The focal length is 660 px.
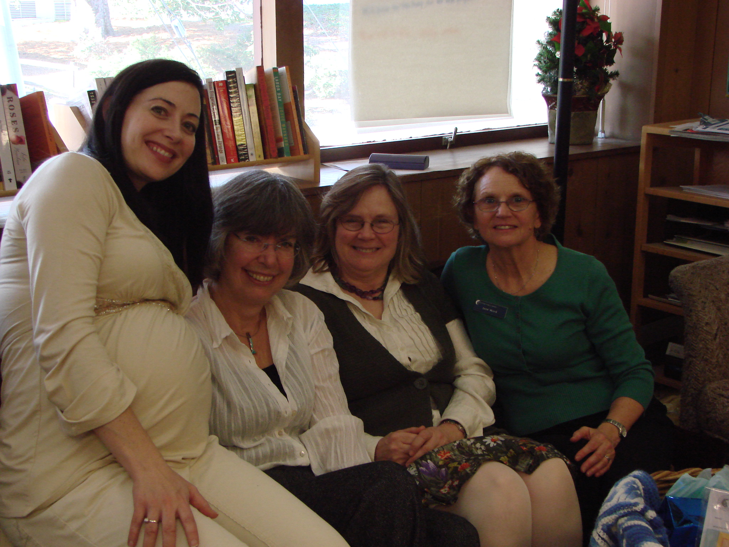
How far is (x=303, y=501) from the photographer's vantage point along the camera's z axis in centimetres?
140

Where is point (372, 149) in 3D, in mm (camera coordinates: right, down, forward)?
(35, -517, 2750)

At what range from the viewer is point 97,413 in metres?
1.11

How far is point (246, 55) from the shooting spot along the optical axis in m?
2.43

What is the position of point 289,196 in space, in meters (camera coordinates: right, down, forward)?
(-0.18, -0.18, 1.55)

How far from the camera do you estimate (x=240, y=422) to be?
145cm

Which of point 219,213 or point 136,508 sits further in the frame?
point 219,213

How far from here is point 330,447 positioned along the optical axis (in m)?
1.51

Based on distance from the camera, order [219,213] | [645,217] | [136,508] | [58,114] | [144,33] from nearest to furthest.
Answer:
1. [136,508]
2. [219,213]
3. [58,114]
4. [144,33]
5. [645,217]

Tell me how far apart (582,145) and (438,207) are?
932 mm

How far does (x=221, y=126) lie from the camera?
2.01 metres

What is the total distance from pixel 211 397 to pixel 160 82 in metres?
0.67

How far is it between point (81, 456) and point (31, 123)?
3.21ft

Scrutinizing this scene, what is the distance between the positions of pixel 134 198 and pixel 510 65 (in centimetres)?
226

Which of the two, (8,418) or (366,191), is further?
(366,191)

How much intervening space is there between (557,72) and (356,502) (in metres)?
2.21

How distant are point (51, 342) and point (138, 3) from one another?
151 centimetres

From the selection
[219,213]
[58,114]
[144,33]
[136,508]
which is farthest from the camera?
[144,33]

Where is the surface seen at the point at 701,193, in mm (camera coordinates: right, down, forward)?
(1296, -309, 2531)

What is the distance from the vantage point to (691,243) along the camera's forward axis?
2641mm

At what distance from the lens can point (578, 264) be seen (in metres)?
1.86

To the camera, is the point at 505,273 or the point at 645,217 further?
the point at 645,217

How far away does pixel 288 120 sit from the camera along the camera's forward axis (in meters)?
2.10
